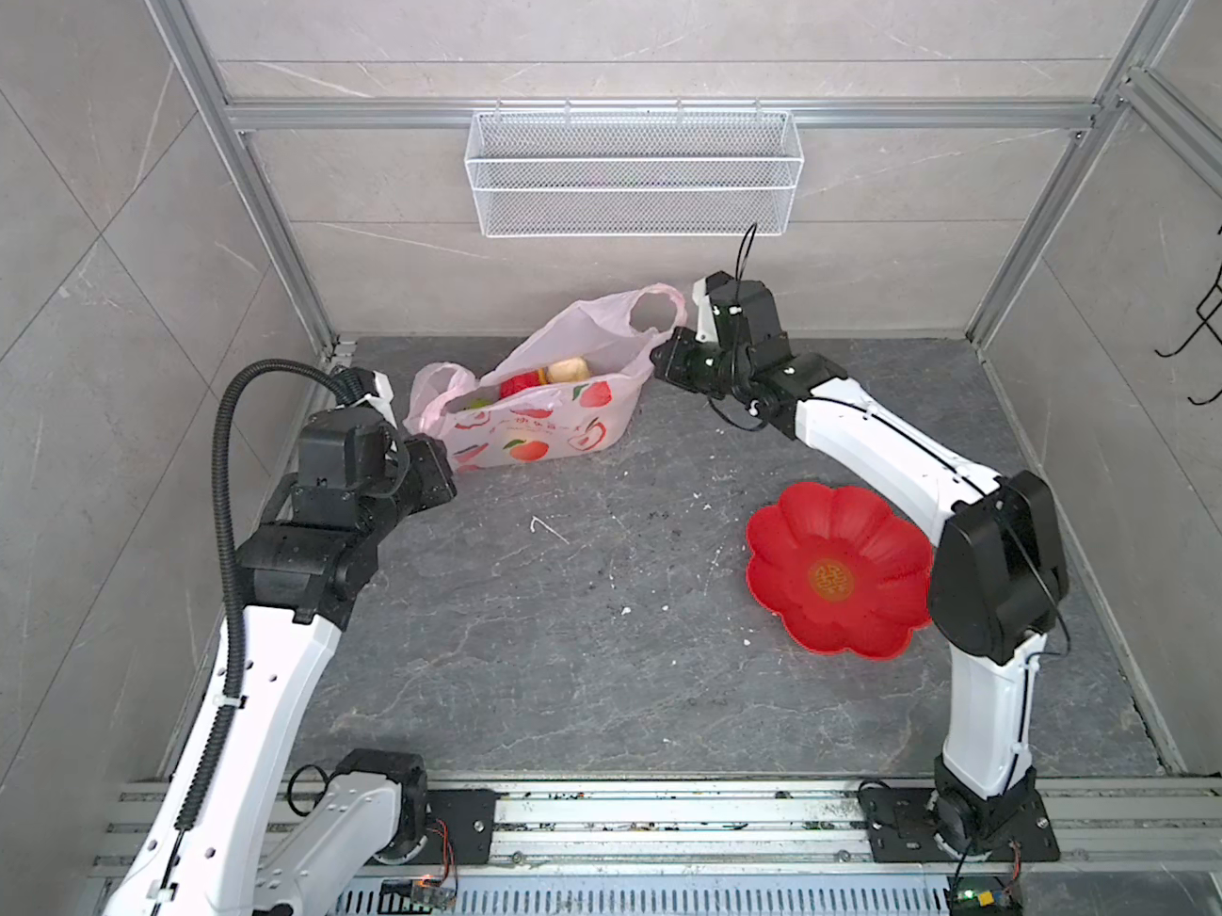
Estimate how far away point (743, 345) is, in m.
0.699
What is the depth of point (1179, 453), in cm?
85.6
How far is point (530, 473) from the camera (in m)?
1.053
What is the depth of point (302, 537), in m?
0.490
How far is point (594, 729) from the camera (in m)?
0.819
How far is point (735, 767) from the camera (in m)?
0.791
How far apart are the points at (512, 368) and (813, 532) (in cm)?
48.5
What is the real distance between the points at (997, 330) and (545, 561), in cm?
90.1
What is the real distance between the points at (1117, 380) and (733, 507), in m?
0.557
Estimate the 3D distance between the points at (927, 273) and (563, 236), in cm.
62.2
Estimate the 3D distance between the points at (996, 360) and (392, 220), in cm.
108.5
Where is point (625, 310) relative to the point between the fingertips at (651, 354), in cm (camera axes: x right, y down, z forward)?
-3.4, -6.3, 3.7
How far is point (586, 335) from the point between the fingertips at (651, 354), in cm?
11.7
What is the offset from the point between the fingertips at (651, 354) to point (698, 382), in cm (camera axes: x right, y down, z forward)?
4.9, 3.9, -10.5
